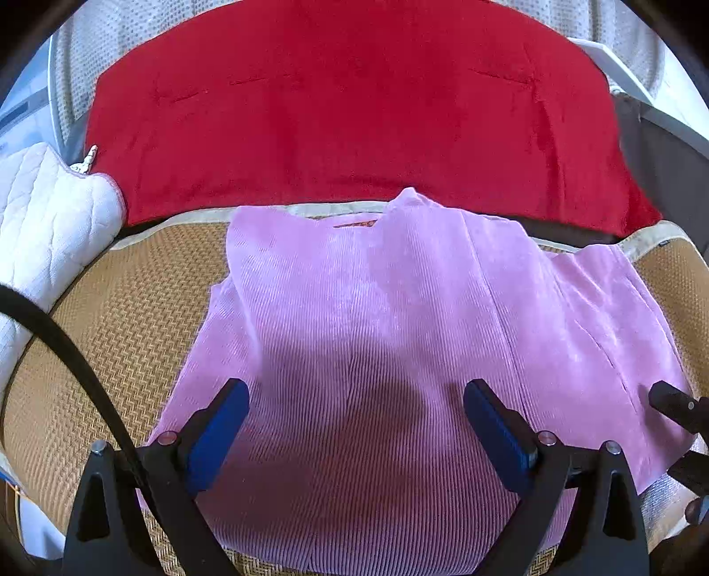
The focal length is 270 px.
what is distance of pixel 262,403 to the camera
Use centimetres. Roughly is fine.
Around 12 centimetres.

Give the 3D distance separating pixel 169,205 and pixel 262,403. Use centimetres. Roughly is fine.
Around 39 centimetres.

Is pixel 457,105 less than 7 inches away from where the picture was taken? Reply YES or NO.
NO.

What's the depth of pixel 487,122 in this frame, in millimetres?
Around 307 millimetres.

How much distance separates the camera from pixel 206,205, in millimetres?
Around 355 millimetres.

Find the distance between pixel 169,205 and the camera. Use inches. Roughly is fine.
Around 14 inches.

